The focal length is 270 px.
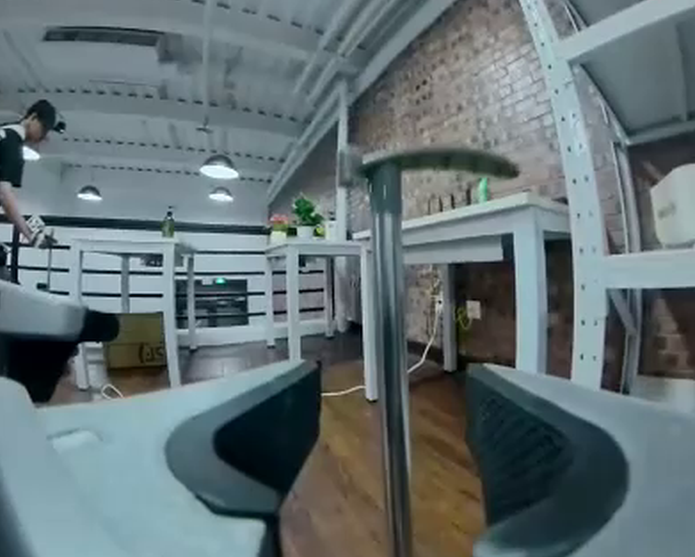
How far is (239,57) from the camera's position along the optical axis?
2.322 m

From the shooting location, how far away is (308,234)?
5.290 feet

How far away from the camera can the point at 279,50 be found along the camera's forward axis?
1993 millimetres

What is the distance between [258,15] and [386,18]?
47.98 inches

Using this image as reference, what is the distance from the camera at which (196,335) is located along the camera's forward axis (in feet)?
6.836

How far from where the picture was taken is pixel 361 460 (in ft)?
2.684

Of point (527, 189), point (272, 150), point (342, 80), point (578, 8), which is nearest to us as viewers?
point (578, 8)

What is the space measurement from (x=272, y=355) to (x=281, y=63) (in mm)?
2950

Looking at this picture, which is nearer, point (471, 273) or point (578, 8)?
point (578, 8)

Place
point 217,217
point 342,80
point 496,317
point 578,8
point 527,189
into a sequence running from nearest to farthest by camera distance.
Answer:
1. point 578,8
2. point 527,189
3. point 496,317
4. point 342,80
5. point 217,217

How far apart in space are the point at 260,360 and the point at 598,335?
181.2 centimetres

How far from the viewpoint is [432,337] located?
150.5 cm

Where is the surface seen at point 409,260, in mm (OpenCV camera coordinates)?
(226, -62, 970)

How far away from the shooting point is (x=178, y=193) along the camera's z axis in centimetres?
516.9

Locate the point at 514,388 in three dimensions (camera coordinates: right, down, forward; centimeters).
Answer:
(4.9, 3.6, 7.3)

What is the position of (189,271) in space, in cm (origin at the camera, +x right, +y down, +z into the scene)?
(-120.6, -2.3, 198.3)

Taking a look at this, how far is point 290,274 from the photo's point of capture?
1.396 meters

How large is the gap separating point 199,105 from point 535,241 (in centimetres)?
435.6

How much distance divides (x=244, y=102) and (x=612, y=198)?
4.150 meters

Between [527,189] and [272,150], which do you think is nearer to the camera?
[527,189]

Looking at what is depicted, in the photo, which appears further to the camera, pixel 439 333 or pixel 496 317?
pixel 439 333

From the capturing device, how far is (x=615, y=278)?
29.7 cm

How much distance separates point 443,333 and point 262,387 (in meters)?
1.570
